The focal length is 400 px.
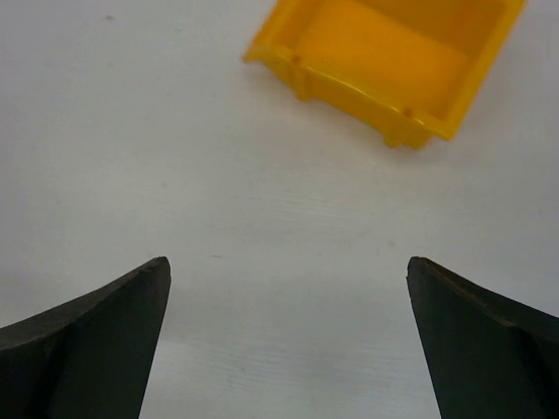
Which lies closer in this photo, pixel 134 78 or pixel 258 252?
pixel 258 252

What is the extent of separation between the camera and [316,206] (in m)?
0.347

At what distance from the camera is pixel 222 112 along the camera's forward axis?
366 mm

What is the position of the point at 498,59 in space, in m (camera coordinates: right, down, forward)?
(0.197, -0.135, 0.346)

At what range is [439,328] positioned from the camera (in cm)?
11.6

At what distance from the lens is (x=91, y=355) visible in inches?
3.62

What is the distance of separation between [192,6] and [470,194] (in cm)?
31.1

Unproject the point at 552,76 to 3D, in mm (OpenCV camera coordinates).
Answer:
(241, -117, 337)

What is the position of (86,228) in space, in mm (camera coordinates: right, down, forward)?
(-177, 18, 369)

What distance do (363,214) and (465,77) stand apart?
5.23 inches

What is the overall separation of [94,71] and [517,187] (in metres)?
0.403

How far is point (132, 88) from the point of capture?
1.246 ft

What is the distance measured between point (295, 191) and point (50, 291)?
240mm

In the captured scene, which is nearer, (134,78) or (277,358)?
(277,358)

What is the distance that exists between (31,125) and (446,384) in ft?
1.380

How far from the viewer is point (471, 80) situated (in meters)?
0.278

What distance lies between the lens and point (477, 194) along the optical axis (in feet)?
1.095

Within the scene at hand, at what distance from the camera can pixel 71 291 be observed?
0.364 m

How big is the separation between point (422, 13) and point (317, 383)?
327 mm

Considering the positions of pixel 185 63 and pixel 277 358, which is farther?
pixel 185 63

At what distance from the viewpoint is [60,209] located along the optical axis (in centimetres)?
37.5
